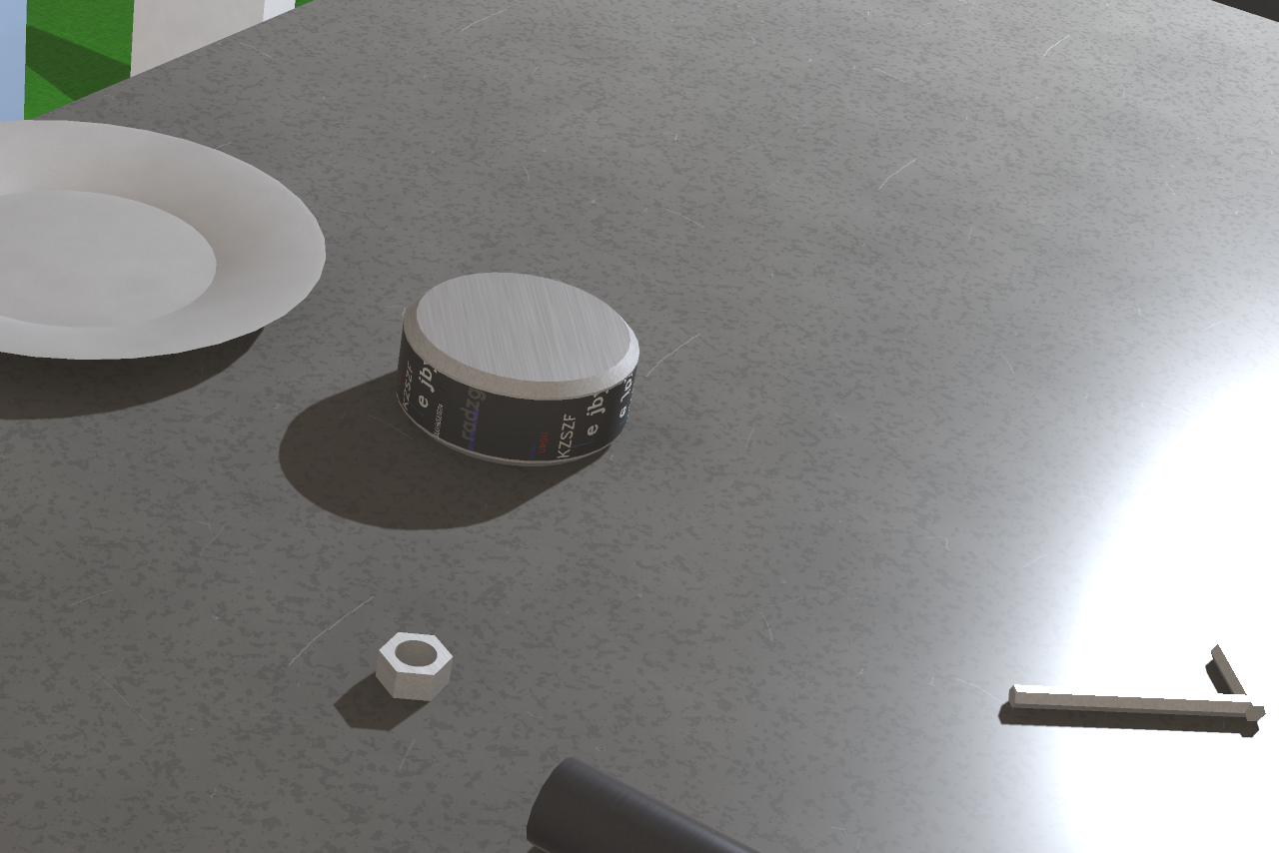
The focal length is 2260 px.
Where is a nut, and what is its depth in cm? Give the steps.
Position in the image: (414, 666)
Opposite edges: (376, 663), (450, 670)
Size in pixels = √((450 - 376)² + (670 - 663)²) = 74 px
Physical size ≈ 2.2 cm
Distance from the camera = focal length × physical size / size in pixels = 2260 × 2.2 / 74 = 67.2 cm
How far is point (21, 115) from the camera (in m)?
2.209
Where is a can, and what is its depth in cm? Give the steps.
Position in the image: (516, 369)
Opposite edges: (399, 348), (631, 390)
Size in pixels = √((631 - 399)² + (390 - 348)²) = 236 px
Physical size ≈ 8.3 cm
Distance from the camera = focal length × physical size / size in pixels = 2260 × 8.3 / 236 = 79.5 cm
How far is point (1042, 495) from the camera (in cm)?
83.3
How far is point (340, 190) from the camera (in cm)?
94.9
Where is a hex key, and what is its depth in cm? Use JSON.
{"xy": [1152, 700], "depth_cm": 72.6}
